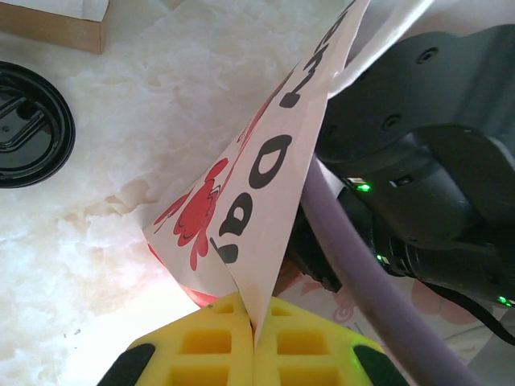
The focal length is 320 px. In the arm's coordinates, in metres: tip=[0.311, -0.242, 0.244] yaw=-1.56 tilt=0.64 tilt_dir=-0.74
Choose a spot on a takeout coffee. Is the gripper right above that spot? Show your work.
Takeout coffee: pixel (28, 125)
Where the gripper would land: (146, 232)
Error right in the picture: about -0.089 m
Error up in the picture: about 0.086 m
Picture right, in the arm's axes = (cos(yaw), sin(yaw)) = (cos(-1.56), sin(-1.56)) = (0.011, -1.000)
Picture up, in the arm's axes = (-sin(yaw), cos(yaw)) = (1.000, 0.011)
Move = error right * picture right + error up * picture up = -0.089 * (0.011, -1.000) + 0.086 * (1.000, 0.011) = (0.085, 0.090) m
New position = tip + move = (0.311, -0.242) + (0.085, 0.090) = (0.396, -0.152) m
Length of the move = sqrt(0.085^2 + 0.090^2) = 0.124 m
Lined up (within 0.02 m)? 0.124 >= 0.02, so no
